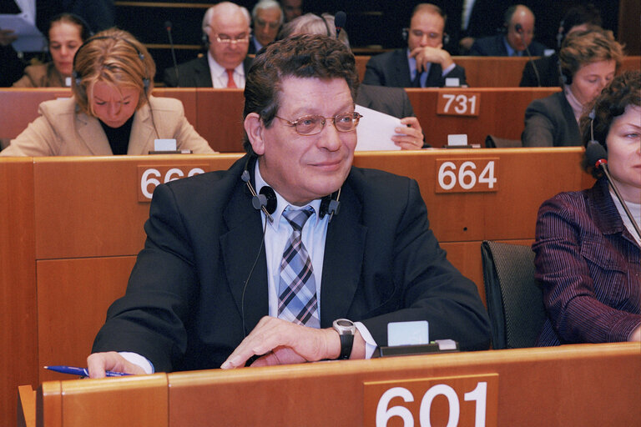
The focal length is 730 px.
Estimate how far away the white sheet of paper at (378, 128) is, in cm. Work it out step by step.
Edge pixels: (357, 126), (402, 126)
Physical span parallel to the image plane: about 16.2 cm
Span in pixels = 402 - 357 = 45 px
Depth = focal length * physical span / span in pixels = 730 * 16.2 / 45 = 262.8 cm
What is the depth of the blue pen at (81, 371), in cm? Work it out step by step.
Edge pixels: (44, 366), (127, 376)
Physical span parallel to the image plane: about 11.0 cm
Span in pixels = sqrt((127 - 44)^2 + (376 - 366)^2) = 84 px
Depth = focal length * physical span / span in pixels = 730 * 11.0 / 84 = 95.6 cm
